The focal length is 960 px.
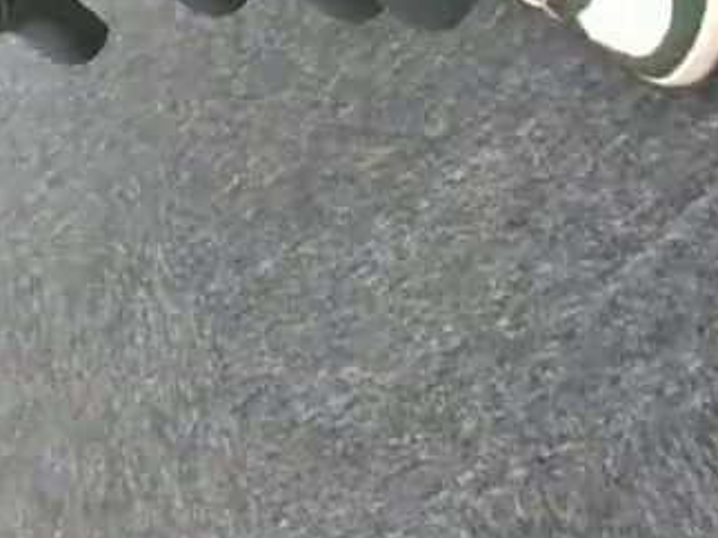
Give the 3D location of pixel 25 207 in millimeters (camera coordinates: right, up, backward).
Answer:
(-400, 73, -1104)

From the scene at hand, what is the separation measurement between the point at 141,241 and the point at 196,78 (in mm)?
171

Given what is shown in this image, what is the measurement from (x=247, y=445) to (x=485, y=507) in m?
0.233

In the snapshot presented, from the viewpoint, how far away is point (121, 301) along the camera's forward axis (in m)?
0.947

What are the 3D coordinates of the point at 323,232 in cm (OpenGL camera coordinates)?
(-3.2, 3.0, -79.7)

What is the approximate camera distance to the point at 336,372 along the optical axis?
29.81 inches

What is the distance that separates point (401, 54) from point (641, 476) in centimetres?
38.0

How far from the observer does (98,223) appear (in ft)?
3.291

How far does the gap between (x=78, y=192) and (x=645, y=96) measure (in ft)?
2.081

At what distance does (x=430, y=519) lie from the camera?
677 mm

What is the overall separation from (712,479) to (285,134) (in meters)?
0.458

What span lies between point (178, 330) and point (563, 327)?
0.385m

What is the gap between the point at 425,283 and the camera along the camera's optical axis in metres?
0.725

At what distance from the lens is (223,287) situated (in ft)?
2.817

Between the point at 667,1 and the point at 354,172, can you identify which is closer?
the point at 667,1

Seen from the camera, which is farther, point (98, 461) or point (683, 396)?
point (98, 461)

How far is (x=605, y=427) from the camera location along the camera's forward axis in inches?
24.25

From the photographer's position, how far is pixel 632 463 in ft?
1.969

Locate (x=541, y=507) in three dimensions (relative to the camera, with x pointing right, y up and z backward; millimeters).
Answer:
(116, -156, -630)

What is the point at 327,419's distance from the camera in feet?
2.472
